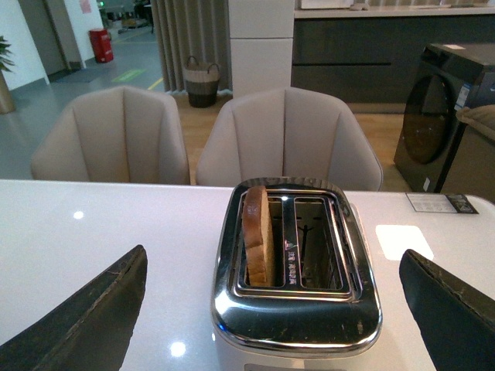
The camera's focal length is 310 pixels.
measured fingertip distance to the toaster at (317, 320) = 17.8 centimeters.
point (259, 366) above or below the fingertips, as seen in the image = Below.
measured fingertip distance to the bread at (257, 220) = 20.0 centimeters.
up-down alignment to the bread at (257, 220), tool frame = 10.7 centimeters down.
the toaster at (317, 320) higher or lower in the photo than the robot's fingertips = Lower.
